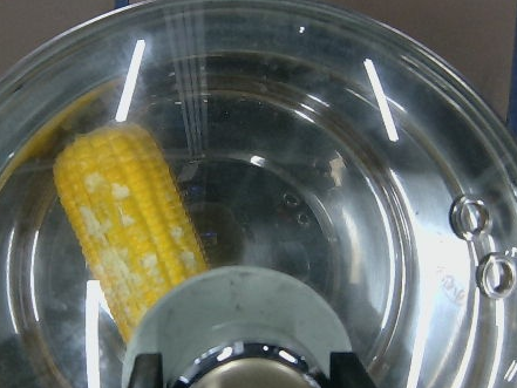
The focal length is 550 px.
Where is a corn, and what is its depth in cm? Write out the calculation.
Position in the image: (128, 218)
Opposite edges: (82, 248), (182, 204)
Size in pixels = √((182 − 82)² + (248 − 204)²) = 109 px
True size ≈ 4.7 cm
Distance = focal length × true size / size in pixels = 550 × 4.7 / 109 = 23.7 cm
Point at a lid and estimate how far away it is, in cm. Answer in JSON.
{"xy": [337, 162], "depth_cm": 26.9}
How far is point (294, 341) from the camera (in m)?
0.14
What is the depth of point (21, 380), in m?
0.23
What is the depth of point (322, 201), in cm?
28.4
